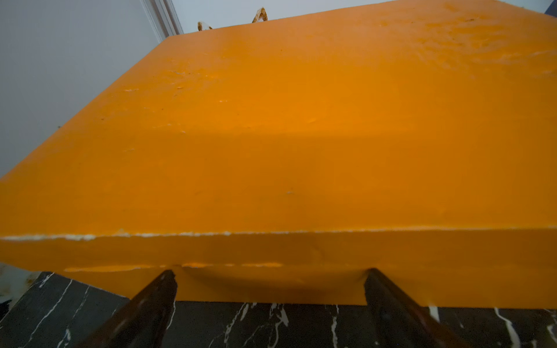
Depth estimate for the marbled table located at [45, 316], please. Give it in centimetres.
16 cm.
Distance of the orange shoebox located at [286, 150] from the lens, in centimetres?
9 cm.
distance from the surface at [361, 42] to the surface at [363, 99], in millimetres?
77 mm.
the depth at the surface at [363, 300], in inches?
5 in.
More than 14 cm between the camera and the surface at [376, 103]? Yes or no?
No.
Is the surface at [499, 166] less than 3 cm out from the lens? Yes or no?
No.
